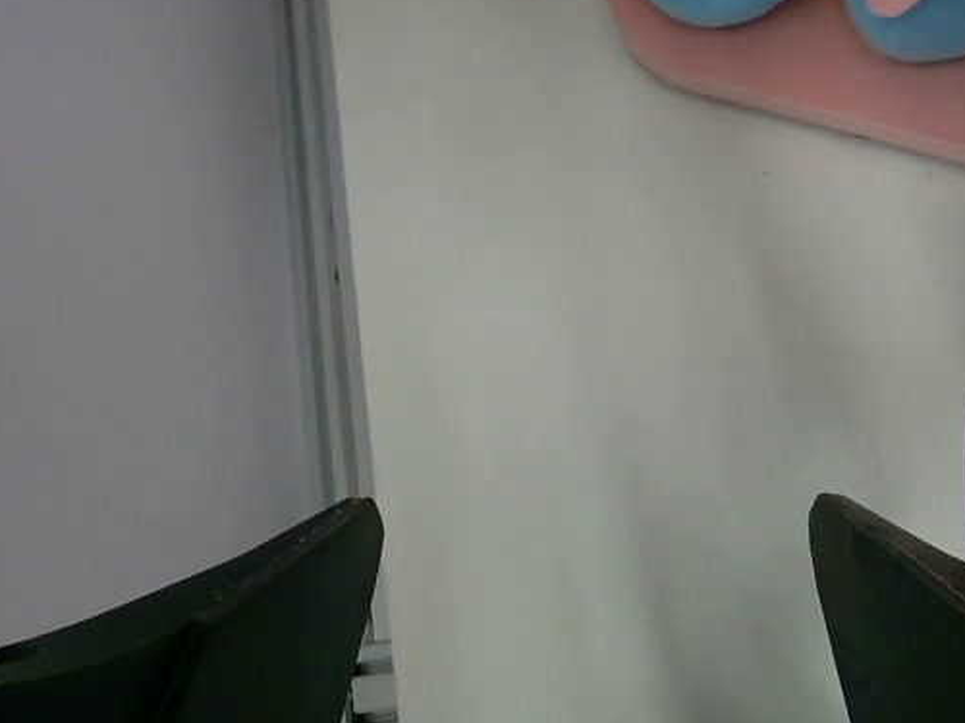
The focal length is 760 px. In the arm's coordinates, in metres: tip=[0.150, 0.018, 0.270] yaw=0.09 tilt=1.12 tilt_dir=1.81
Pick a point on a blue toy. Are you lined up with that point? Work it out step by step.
Blue toy: pixel (921, 8)
Spot straight below the gripper: (751, 565)
Error right in the picture: about 0.098 m
Error up in the picture: about 0.240 m
Picture right, in the arm's axes = (cos(yaw), sin(yaw)) = (cos(0.09), sin(0.09)) = (0.996, 0.090)
Picture up, in the arm's axes = (-sin(yaw), cos(yaw)) = (-0.090, 0.996)
Move = error right * picture right + error up * picture up = 0.098 * (0.996, 0.090) + 0.240 * (-0.090, 0.996) = (0.076, 0.248) m
New position = tip + move = (0.150, 0.018) + (0.076, 0.248) = (0.226, 0.266) m
Length of the move = sqrt(0.076^2 + 0.248^2) = 0.259 m
Lined up (within 0.02 m)? 0.259 >= 0.02, so no
